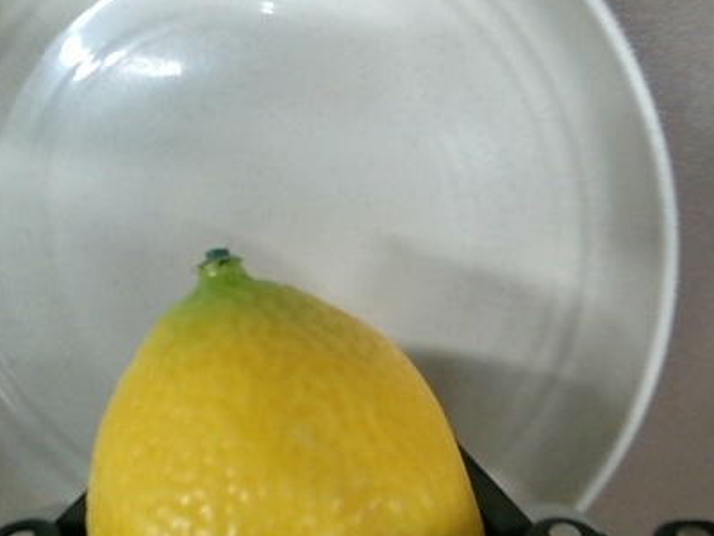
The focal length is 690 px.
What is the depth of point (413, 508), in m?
0.10
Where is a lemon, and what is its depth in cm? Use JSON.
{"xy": [279, 479], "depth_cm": 9.3}
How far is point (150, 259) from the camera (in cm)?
17.6
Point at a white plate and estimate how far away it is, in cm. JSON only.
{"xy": [195, 20], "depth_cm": 16.2}
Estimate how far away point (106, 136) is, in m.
0.17
